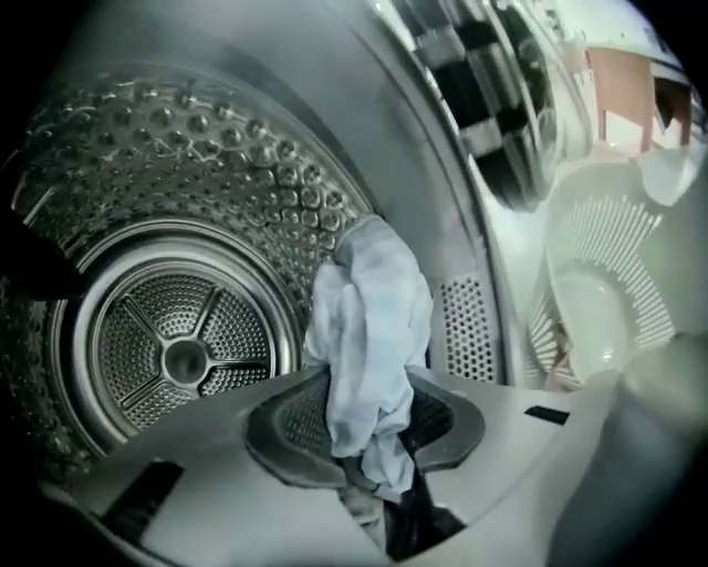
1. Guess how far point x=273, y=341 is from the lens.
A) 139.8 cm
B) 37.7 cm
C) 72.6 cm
B)
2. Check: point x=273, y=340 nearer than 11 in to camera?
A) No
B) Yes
A)
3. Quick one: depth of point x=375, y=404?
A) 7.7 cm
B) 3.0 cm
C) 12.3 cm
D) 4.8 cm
A)
